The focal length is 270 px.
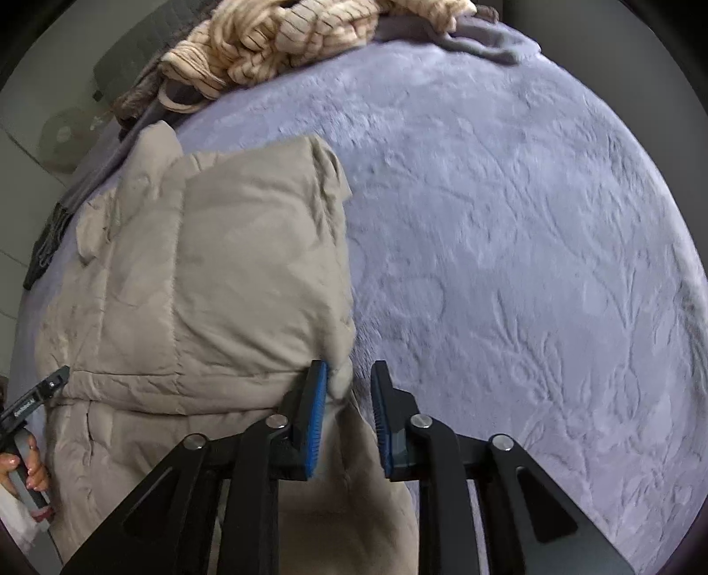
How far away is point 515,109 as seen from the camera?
15.8cm

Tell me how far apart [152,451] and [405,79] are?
371mm

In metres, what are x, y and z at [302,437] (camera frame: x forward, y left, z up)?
(0.074, 0.013, -0.040)

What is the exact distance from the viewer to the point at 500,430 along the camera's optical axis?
10.4 centimetres

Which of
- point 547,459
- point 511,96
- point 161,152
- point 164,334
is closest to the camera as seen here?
point 547,459

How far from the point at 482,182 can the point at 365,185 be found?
7.8 centimetres

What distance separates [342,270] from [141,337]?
4.81 inches

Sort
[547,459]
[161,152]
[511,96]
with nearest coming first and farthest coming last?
[547,459], [511,96], [161,152]

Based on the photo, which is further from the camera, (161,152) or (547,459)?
(161,152)

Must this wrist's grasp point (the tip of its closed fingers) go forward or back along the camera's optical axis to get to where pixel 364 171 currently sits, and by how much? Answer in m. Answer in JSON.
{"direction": "forward", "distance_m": 0.048}

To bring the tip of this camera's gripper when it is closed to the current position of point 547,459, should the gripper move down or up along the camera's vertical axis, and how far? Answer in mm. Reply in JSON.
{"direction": "down", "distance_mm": 40}

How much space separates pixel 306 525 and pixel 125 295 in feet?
0.573

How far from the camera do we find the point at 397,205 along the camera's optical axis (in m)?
0.160

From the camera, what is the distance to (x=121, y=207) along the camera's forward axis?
201 millimetres

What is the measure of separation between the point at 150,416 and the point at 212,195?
0.466 ft

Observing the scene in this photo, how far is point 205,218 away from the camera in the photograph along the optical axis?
0.144 m

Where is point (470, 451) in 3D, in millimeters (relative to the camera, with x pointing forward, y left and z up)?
(68, -38, -46)

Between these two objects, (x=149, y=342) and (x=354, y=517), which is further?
(x=149, y=342)

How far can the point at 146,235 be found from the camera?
0.155 meters

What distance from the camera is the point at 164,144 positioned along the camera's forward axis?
20.7cm

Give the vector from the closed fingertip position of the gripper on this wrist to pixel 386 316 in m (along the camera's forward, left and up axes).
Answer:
(0.011, -0.019, 0.029)

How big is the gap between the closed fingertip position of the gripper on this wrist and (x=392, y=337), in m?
0.029

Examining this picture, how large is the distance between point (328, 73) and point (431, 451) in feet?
1.246

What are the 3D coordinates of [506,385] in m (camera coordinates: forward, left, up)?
(0.110, -0.076, -0.040)

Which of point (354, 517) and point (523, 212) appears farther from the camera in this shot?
point (523, 212)

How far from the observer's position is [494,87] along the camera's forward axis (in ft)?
0.571

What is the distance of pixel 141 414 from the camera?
4.65 inches
